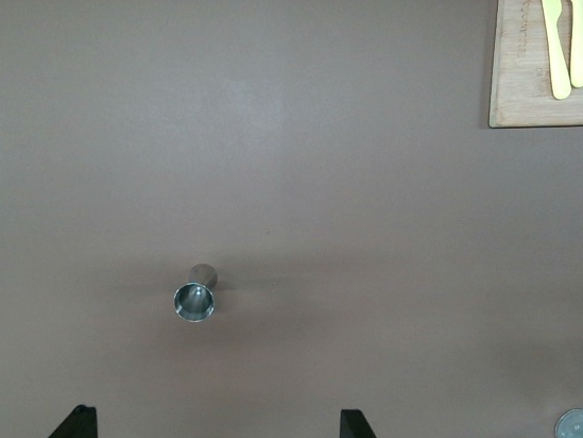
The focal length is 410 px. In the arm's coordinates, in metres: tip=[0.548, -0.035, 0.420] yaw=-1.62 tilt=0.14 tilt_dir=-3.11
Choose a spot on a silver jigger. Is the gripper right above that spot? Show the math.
Silver jigger: at (194, 302)
Spot straight below the gripper: (236, 234)
Error right in the image ≈ -0.051 m
Error up in the image ≈ -0.067 m
Image right, in the arm's axes = (cos(yaw), sin(yaw)) = (cos(-1.62), sin(-1.62)) = (-0.049, -0.999)
Image up, in the arm's axes = (-sin(yaw), cos(yaw)) = (0.999, -0.049)
Move = error right × image right + error up × image up = -0.051 × (-0.049, -0.999) + (-0.067) × (0.999, -0.049) = (-0.064, 0.054) m
Goal = tip + move = (0.548, -0.035) + (-0.064, 0.054) = (0.484, 0.019) m
Distance to move = √((-0.064)² + 0.054²) = 0.084 m
Lined up (within 0.02 m)? 0.084 ≥ 0.02, so no
